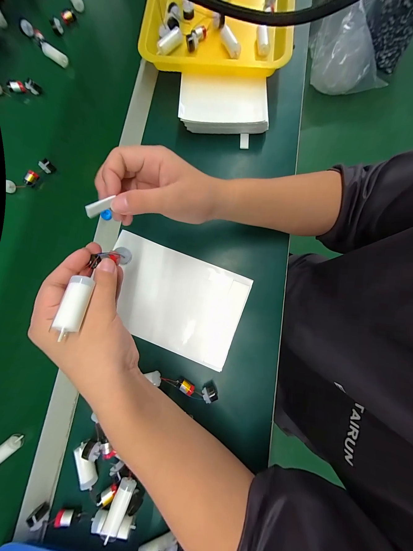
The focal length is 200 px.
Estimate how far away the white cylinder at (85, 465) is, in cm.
27.9
